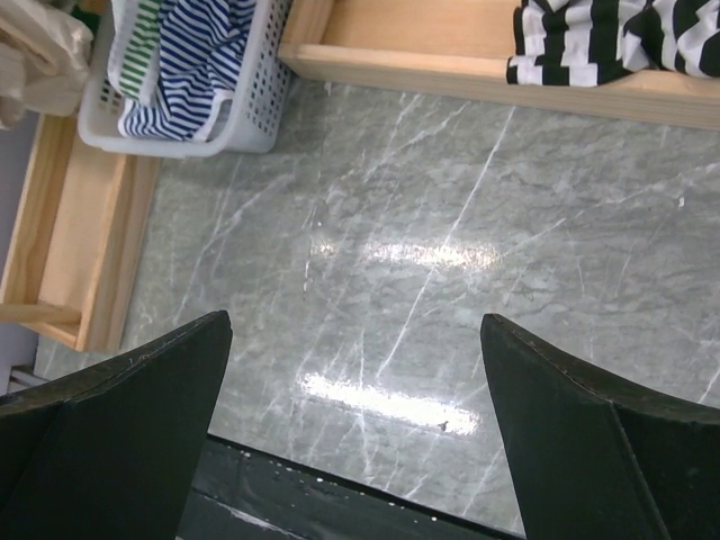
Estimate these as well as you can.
left or right: which way must the striped cloth at (204,33) shift to be centred horizontally in the frame?
(A) left
(B) right
B
Can you tell me if the wooden tray at (468,39) is right or left of the striped cloth at (204,33) in this shot?
(A) left
(B) right
B
Going from the wooden tray at (468,39) to the basket at (263,81), what are the camera-frame left/right, up/down and forward/back distances?
(A) right by 0.205 m, then down by 0.029 m, then forward by 0.027 m
(B) right by 0.205 m, then up by 0.029 m, then forward by 0.027 m
(C) left by 0.205 m, then up by 0.029 m, then forward by 0.027 m
(D) left by 0.205 m, then down by 0.029 m, then forward by 0.027 m
D
